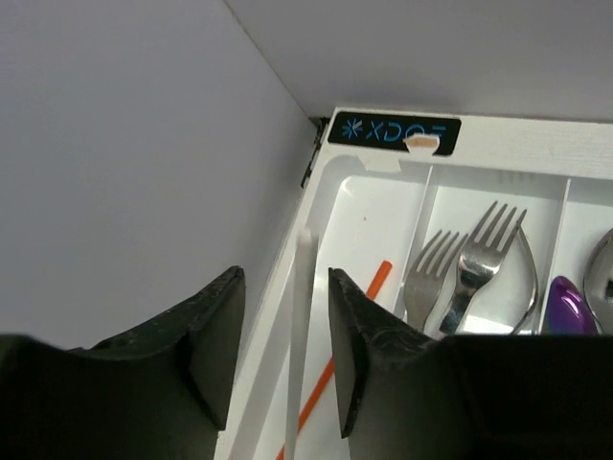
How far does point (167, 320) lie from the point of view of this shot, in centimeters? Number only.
9.1

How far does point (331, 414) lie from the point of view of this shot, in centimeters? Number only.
26.7

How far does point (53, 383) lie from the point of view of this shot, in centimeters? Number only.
4.1

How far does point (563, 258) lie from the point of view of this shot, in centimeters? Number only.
23.1

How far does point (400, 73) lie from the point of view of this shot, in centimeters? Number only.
27.6

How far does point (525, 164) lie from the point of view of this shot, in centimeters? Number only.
26.4

